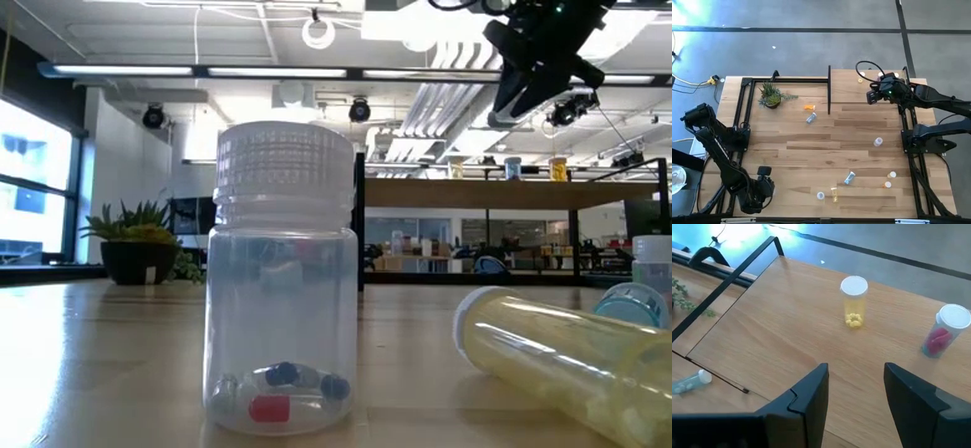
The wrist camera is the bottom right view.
which way in the cam pic up or down so the jaws face the yellow bottle at (854, 302)
Answer: up
Depth estimate for the yellow bottle at (854, 302), please.
Answer: roughly 20.1 cm
